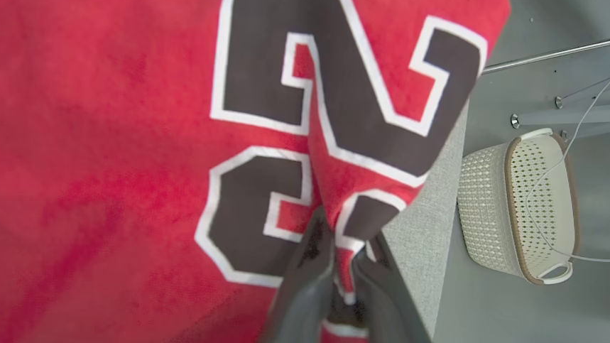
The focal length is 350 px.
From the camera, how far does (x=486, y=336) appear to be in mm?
844

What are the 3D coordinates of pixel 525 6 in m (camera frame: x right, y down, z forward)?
(0.663, -0.499, 1.006)

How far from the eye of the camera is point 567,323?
3.302 feet

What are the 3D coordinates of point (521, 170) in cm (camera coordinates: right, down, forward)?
(51.5, -0.3, 79.3)

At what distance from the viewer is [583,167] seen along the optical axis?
111.7 cm

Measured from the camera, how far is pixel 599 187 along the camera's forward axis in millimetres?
1154

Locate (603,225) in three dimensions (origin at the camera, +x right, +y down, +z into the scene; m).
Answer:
(1.066, 0.192, 1.150)

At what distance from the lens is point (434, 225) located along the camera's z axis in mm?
232

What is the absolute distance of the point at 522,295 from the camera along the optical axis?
92.2 centimetres

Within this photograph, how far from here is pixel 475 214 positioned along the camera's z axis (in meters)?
0.792

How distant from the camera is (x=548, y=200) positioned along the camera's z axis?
2.602ft

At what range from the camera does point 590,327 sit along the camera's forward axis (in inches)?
42.13
